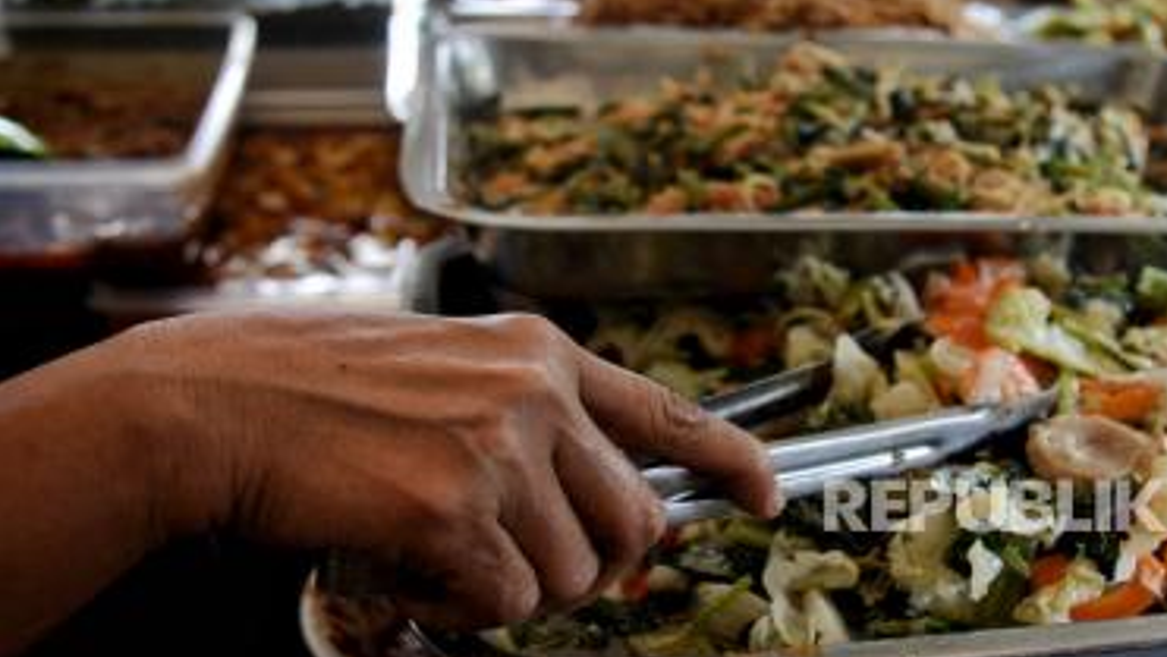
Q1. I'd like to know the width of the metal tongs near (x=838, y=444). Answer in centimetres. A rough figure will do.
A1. 3 centimetres

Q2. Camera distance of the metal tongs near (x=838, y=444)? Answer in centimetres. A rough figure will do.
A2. 54 centimetres

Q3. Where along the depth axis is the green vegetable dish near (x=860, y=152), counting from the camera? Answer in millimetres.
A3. 724 millimetres

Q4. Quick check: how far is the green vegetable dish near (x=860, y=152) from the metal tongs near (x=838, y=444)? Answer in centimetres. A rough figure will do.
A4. 20 centimetres

